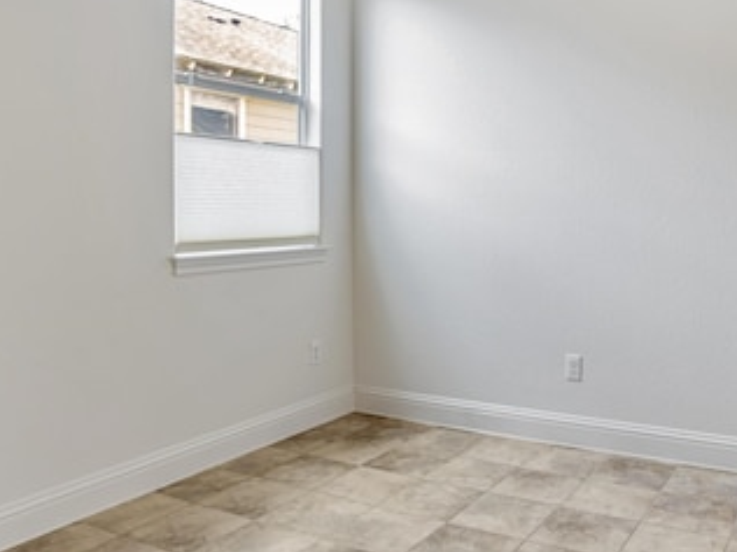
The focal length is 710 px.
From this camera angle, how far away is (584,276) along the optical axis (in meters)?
3.13

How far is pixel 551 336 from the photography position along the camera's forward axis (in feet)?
10.7

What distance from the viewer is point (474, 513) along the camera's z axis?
8.56ft

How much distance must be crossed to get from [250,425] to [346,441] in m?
0.44

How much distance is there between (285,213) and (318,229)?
0.23 m

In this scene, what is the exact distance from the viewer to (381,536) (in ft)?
8.13

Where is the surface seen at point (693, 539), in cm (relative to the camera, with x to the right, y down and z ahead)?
(109, 88, 227)

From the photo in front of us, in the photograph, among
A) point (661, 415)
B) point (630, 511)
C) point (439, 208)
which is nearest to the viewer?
point (630, 511)

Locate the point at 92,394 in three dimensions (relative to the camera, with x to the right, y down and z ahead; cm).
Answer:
(-97, 42, 283)

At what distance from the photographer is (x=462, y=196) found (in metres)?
3.48

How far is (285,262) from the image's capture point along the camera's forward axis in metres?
3.53

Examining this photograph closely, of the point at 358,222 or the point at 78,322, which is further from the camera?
the point at 358,222

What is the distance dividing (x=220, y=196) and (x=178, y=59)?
1.97 feet

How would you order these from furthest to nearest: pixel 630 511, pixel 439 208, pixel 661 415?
pixel 439 208 > pixel 661 415 > pixel 630 511

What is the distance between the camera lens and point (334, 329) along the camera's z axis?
3.84 meters

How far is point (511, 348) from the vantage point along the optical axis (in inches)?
133

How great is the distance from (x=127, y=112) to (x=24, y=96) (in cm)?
38

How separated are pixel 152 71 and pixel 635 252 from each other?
2.13 metres

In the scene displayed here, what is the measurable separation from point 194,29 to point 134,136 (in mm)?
582

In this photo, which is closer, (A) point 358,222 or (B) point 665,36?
(B) point 665,36

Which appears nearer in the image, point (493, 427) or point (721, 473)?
point (721, 473)

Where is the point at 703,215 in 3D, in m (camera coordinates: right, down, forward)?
(1.42, -0.25, 2.78)

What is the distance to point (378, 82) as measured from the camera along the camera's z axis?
3733 millimetres
